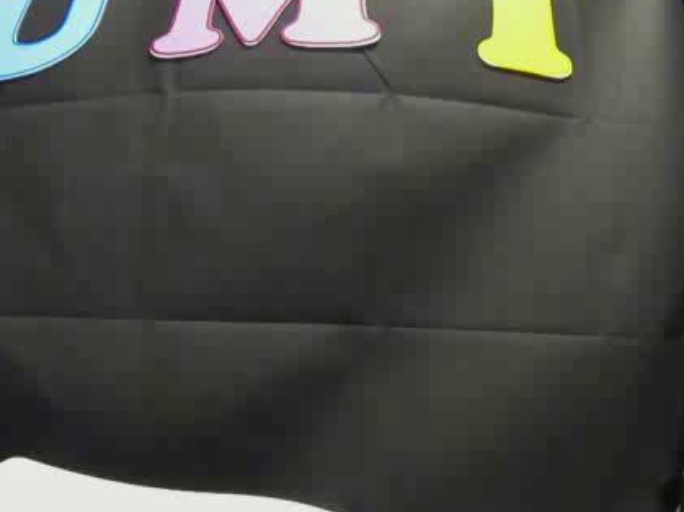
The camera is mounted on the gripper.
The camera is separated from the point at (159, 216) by 72.9 cm.
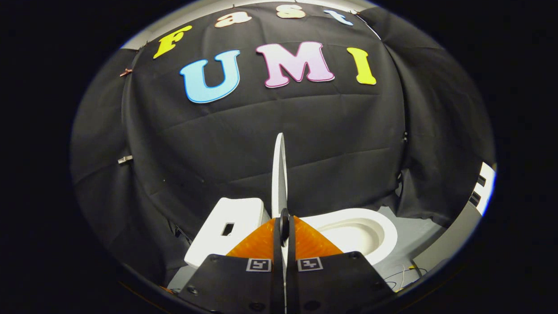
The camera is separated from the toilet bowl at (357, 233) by 51.5 cm.
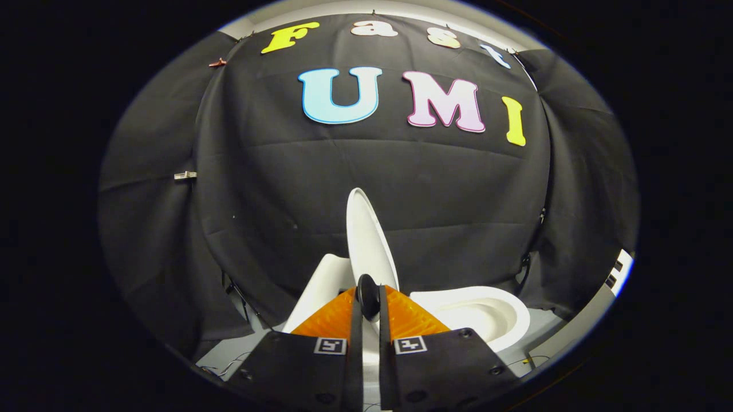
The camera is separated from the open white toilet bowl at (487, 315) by 50.9 cm.
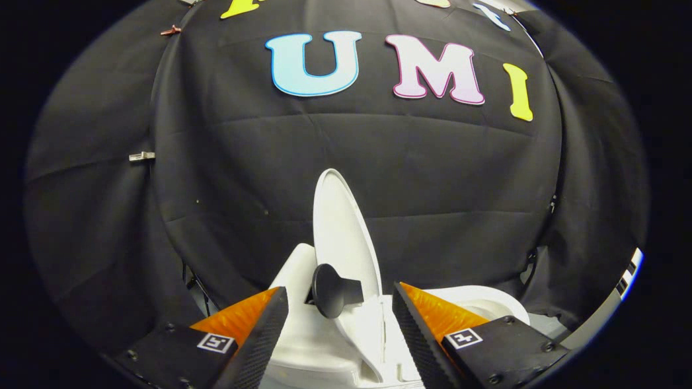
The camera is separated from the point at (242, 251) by 78.0 cm.
